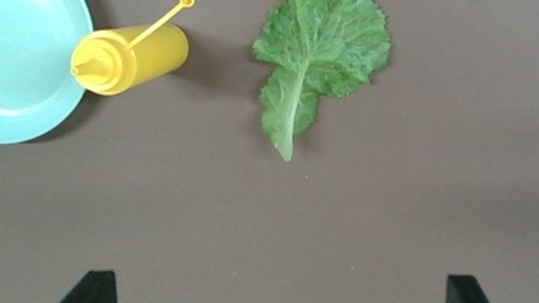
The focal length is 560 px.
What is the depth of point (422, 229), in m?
0.562
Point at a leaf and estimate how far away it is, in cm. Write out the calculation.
Pixel: (325, 38)
Edges: (268, 17), (344, 95)
Size in pixels = sqrt((344 - 268)^2 + (95 - 17)^2) = 109 px
Real size: about 10.4 cm
Distance from the camera = focal length * real size / size in pixels = 560 * 10.4 / 109 = 53.4 cm
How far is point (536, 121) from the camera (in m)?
0.542
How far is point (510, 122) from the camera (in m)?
0.543
